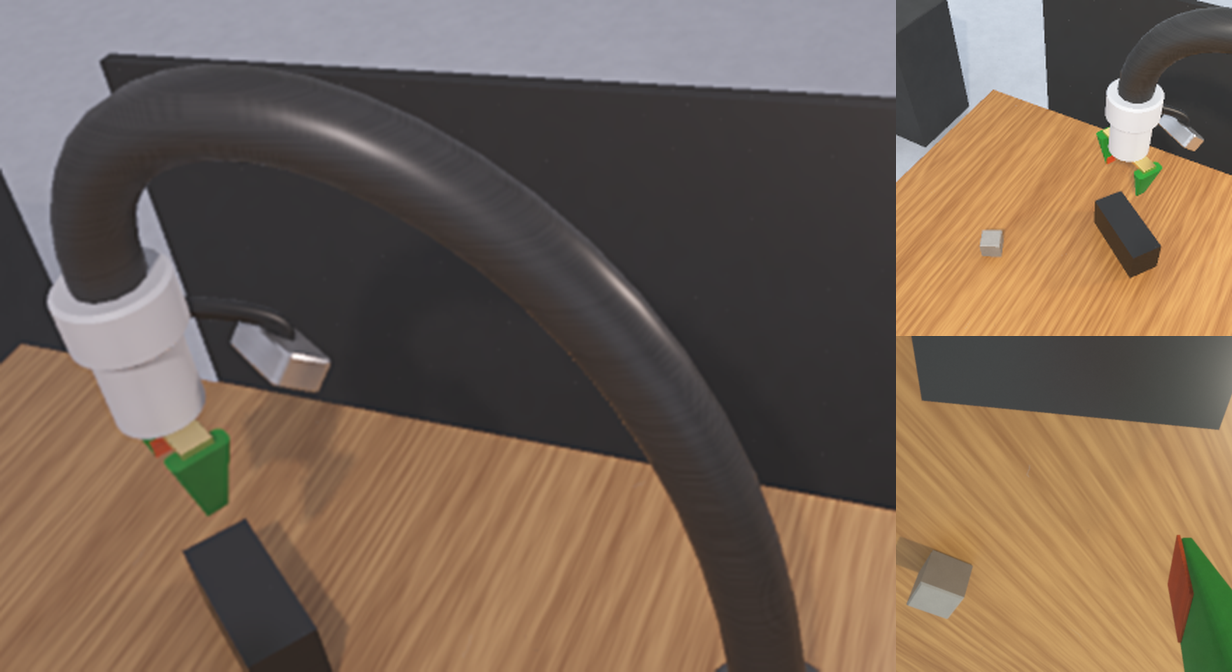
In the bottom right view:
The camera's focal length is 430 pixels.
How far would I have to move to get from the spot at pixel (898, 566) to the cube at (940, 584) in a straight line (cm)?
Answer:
5.7 centimeters.
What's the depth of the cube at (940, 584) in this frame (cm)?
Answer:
32.4 centimeters.
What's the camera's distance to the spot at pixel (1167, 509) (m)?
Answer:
0.303 meters.
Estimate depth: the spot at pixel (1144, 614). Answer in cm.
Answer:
38.8 centimeters.
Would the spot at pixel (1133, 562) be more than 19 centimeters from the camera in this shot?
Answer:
Yes.
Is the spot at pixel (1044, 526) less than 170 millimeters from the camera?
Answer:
No.
